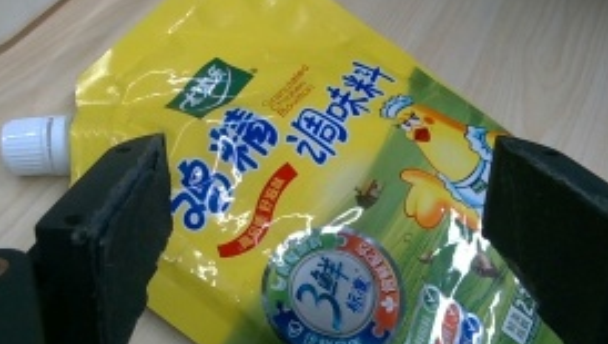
Who is nearer to the camera, the point at 524,94 or the point at 422,172? The point at 422,172.
Determine whether the point at 7,98 or the point at 251,227 is closer to the camera. The point at 251,227 is nearer the lens.
closer to camera: the point at 400,200 or the point at 522,65? The point at 400,200, I think.
